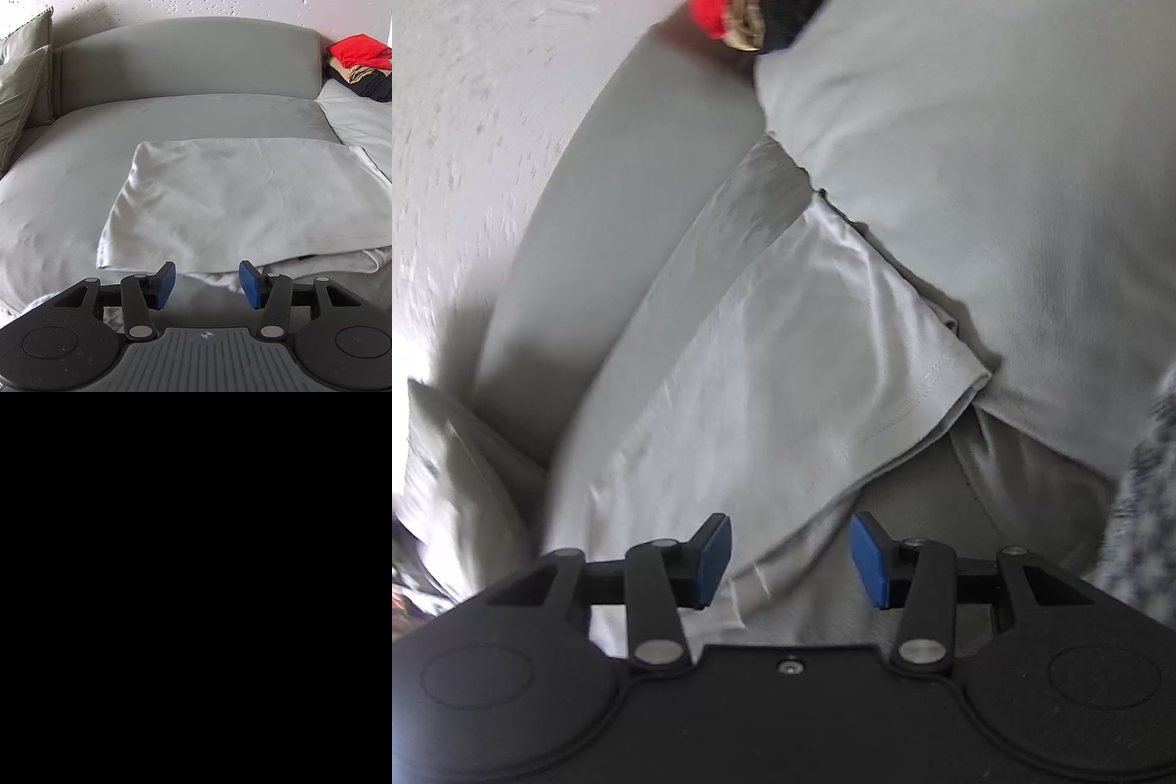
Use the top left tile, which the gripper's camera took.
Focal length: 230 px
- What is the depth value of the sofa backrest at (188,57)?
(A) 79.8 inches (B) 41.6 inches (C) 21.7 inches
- C
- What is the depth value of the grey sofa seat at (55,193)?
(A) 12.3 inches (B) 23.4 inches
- A
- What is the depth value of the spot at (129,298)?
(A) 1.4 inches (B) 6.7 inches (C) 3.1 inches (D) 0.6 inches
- C
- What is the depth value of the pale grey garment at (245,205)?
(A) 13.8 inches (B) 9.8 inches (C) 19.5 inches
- B
